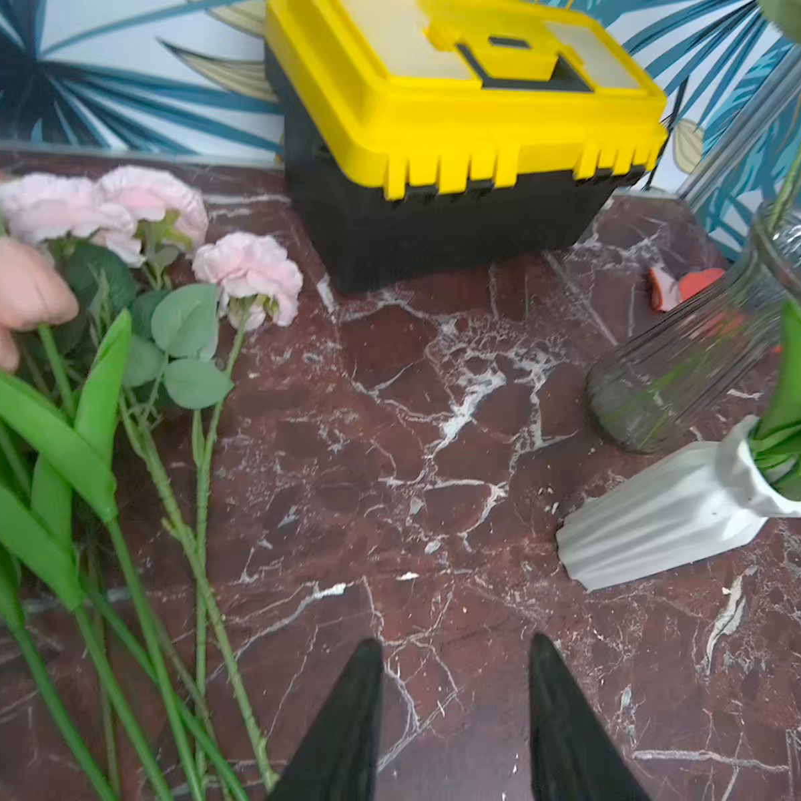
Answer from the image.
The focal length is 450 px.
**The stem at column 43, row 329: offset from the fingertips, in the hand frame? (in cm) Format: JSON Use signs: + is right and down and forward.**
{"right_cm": -22.5, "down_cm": -0.9, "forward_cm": 17.2}

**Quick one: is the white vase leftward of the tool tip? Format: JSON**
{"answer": false}

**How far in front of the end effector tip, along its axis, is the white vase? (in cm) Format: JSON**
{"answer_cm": 13.8}

